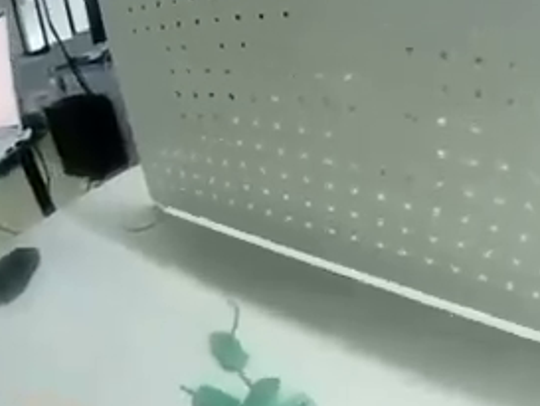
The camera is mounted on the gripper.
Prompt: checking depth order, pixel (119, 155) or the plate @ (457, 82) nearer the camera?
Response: the plate @ (457, 82)

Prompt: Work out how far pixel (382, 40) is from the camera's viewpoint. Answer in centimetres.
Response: 28.6 cm

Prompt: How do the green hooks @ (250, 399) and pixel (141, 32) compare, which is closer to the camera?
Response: the green hooks @ (250, 399)

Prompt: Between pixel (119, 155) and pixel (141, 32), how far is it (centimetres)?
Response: 241.5 cm

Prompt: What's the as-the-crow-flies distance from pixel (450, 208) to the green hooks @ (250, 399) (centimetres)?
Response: 22.1 cm

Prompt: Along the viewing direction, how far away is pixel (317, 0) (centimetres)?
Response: 30.0 cm

